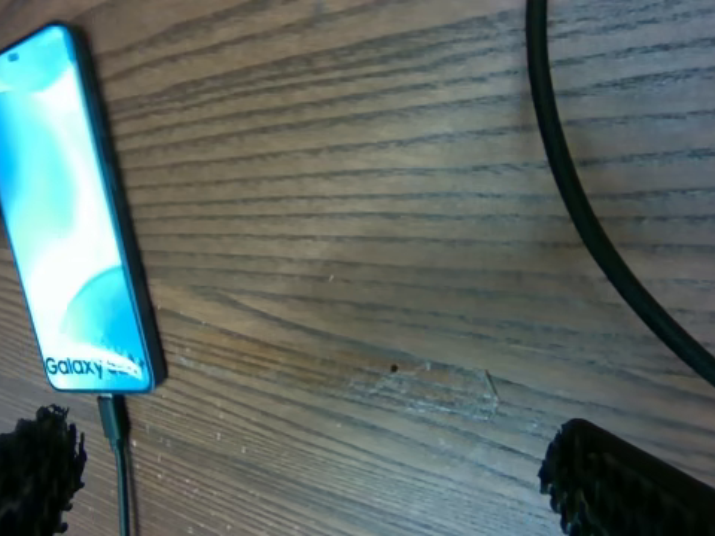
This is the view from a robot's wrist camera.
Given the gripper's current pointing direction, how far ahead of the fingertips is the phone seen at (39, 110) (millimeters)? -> 134 mm.
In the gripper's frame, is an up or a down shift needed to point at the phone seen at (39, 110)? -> Move up.
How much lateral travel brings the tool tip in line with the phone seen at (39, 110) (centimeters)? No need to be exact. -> I'd say 12 cm to the left.
